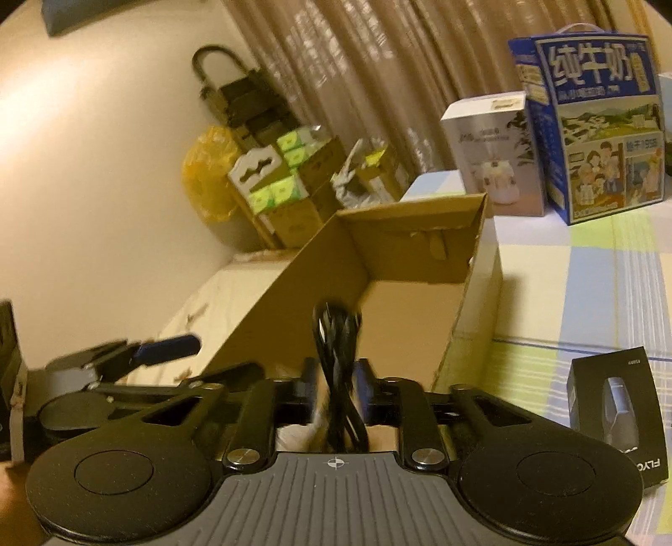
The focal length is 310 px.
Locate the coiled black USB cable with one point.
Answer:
(338, 357)

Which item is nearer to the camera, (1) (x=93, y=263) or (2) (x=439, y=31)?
(2) (x=439, y=31)

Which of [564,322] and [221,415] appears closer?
[221,415]

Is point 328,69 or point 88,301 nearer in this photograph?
point 88,301

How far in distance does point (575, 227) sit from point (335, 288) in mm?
376

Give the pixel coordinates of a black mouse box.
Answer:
(613, 403)

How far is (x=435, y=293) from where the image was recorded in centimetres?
40.6

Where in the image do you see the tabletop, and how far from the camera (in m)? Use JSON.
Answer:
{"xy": [588, 273], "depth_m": 0.300}

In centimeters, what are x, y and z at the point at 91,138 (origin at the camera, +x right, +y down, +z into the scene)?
(-118.0, -74.3, 104.2)

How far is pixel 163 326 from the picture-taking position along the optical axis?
1.470 metres

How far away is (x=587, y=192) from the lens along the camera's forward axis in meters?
0.327

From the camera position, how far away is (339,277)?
43.6cm

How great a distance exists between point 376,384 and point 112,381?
0.185 meters

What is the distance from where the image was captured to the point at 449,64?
1.050 metres

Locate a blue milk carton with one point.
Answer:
(596,125)

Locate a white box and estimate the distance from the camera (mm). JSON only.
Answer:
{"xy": [496, 155], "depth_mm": 391}

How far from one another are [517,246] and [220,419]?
447 millimetres

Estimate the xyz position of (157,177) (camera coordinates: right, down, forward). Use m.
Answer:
(-0.900, -0.578, 1.336)

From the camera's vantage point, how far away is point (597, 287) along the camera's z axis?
0.280 metres

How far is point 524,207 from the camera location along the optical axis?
0.422 m

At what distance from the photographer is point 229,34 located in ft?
4.720

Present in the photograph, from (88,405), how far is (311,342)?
11.73 inches
